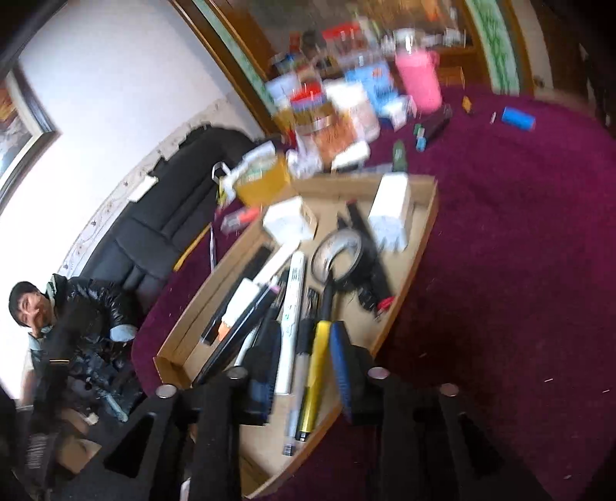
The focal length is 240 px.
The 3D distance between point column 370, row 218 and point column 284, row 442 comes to 18.6 cm.
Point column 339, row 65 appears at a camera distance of 35.1 cm.
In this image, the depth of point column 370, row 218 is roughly 18.3 cm.
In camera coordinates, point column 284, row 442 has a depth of 13.8 cm.
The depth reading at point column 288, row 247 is 26.3 cm.
